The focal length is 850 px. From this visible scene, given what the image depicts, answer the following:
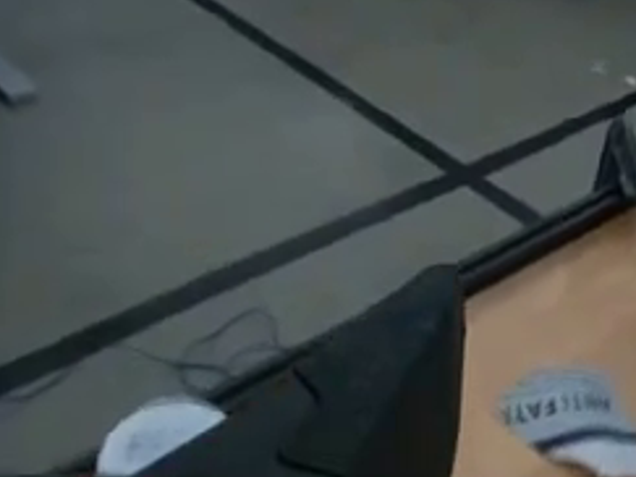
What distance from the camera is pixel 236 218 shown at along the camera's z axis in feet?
6.945

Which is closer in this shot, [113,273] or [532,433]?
[532,433]

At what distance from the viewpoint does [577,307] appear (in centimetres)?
58.6

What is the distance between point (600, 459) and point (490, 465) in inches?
2.54

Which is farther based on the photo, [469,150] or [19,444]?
[469,150]

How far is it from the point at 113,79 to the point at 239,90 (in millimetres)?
356

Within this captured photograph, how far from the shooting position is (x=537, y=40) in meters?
2.997

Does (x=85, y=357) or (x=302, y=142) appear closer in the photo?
(x=85, y=357)

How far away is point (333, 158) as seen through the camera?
7.670ft

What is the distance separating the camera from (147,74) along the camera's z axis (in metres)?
2.683

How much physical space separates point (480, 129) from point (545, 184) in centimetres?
31.8

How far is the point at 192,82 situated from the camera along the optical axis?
2.646 m

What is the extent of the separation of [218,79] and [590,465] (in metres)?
2.317

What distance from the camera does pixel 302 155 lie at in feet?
7.701

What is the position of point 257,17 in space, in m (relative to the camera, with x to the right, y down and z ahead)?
(-0.204, -0.777, 3.044)

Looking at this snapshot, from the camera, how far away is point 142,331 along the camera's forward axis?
1.820 m

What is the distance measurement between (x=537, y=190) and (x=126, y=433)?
2.065 metres

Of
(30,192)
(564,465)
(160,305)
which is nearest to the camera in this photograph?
(564,465)

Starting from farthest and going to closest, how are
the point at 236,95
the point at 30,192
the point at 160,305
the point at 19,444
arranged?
the point at 236,95
the point at 30,192
the point at 160,305
the point at 19,444

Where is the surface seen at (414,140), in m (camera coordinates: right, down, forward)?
(0.276, -0.280, 2.423)

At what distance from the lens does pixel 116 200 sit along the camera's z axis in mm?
2168

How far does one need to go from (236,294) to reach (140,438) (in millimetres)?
1631

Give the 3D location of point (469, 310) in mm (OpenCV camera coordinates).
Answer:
(104, 50, 585)
